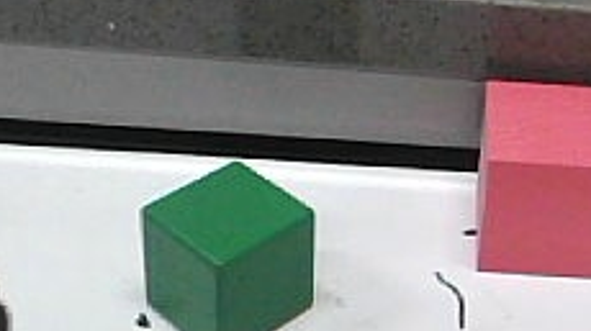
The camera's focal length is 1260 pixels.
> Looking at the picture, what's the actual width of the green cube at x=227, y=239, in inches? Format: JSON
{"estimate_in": 2.9}
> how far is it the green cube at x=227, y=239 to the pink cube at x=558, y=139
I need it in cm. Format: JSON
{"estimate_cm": 14.1}
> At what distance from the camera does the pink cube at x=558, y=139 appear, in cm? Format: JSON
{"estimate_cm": 52.1}
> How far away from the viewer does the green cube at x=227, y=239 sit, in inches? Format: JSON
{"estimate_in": 18.4}
